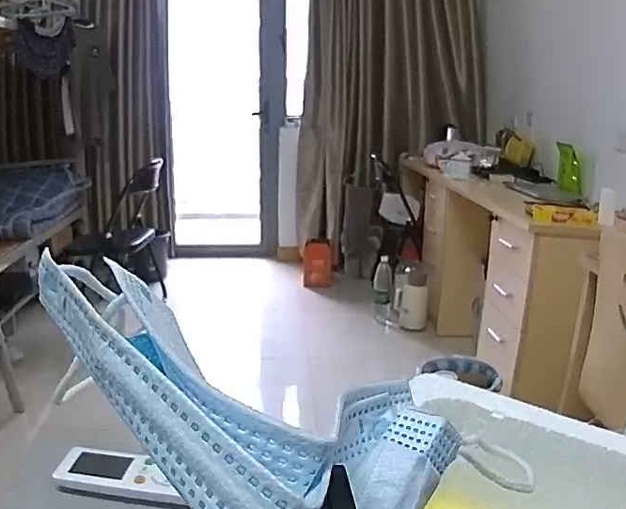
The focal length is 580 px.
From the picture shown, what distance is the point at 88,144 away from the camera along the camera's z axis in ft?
10.746

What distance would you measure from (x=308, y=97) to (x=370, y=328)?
156.5 centimetres

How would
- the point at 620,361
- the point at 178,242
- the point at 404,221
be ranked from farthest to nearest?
1. the point at 178,242
2. the point at 404,221
3. the point at 620,361

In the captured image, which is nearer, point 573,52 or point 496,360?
point 496,360

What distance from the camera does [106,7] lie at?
3249mm

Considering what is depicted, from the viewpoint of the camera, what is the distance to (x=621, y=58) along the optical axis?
1956 millimetres

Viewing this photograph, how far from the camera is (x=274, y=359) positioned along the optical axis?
2.357 metres

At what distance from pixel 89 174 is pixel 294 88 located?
1.404 meters

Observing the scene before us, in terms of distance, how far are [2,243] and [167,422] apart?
284.4 cm

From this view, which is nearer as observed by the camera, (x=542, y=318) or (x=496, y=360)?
(x=542, y=318)

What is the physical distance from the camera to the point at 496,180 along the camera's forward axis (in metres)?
2.524

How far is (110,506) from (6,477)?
1.374 metres

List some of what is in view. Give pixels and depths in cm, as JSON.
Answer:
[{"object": "scale", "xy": [117, 475], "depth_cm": 42.6}, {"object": "box", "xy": [576, 461], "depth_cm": 24.8}]

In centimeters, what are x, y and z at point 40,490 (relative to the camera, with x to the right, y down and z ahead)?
(-22.7, 19.2, 41.6)

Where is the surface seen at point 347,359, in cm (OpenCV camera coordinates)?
(14.5, 43.6, 238.3)

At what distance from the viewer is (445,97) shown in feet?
11.600

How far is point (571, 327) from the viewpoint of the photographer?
1.678m

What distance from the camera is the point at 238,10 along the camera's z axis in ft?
11.604
